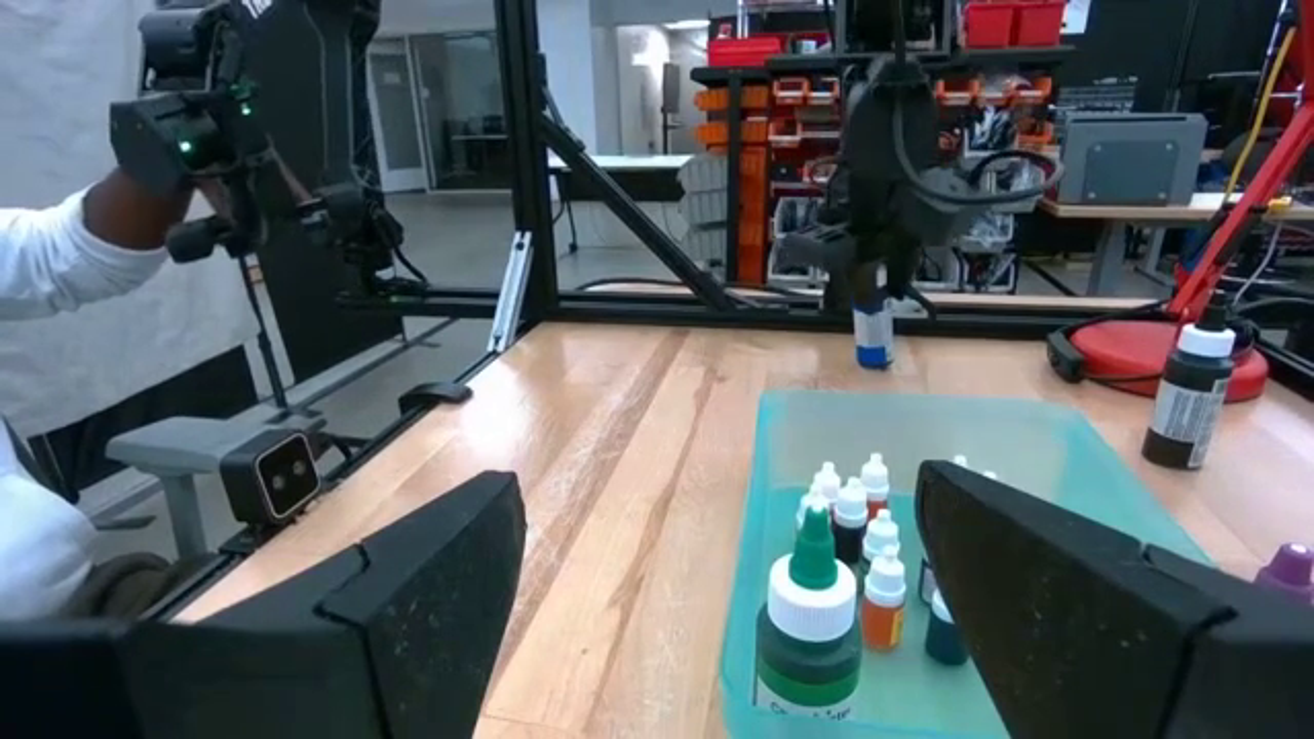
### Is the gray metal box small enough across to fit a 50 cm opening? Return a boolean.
True

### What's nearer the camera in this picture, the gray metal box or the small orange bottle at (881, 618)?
The small orange bottle

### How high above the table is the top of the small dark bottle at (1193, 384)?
9 cm

